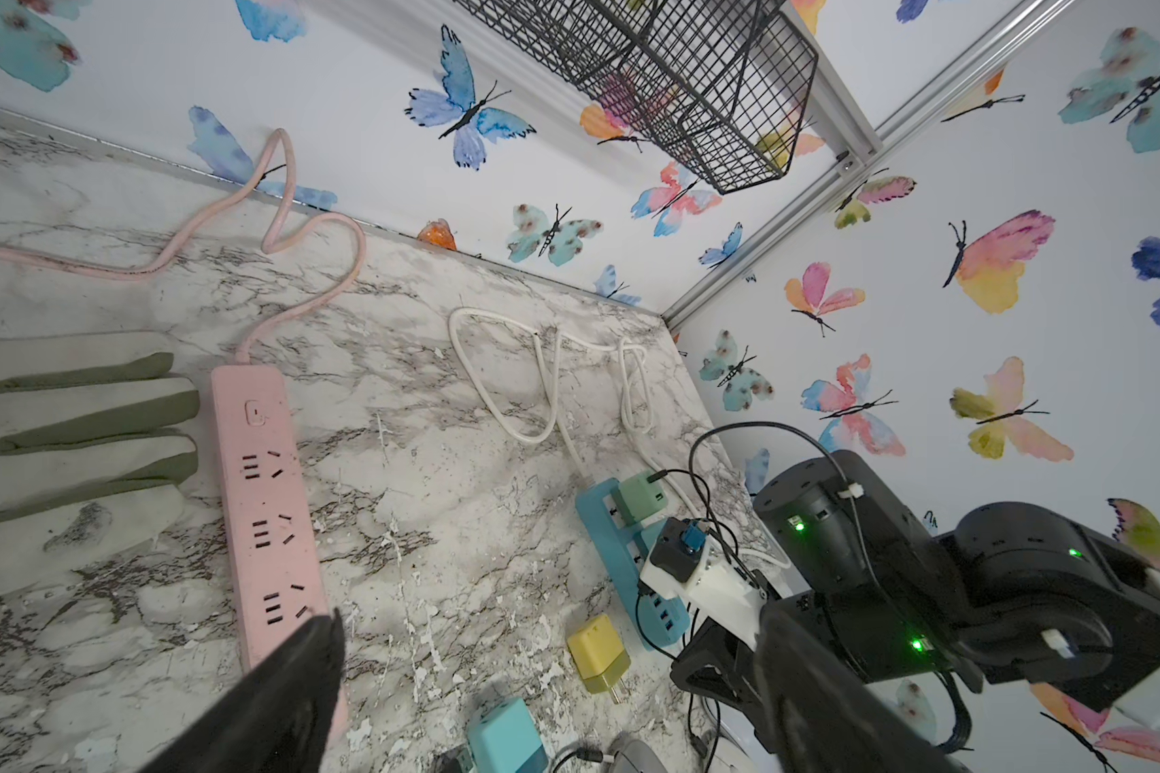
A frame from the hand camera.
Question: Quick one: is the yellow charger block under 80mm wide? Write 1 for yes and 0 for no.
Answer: 1

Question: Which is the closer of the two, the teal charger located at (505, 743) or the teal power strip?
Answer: Between the teal power strip and the teal charger located at (505, 743), the nearer to the camera turns out to be the teal charger.

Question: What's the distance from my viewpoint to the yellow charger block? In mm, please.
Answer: The distance between the camera and the yellow charger block comes out to 391mm.

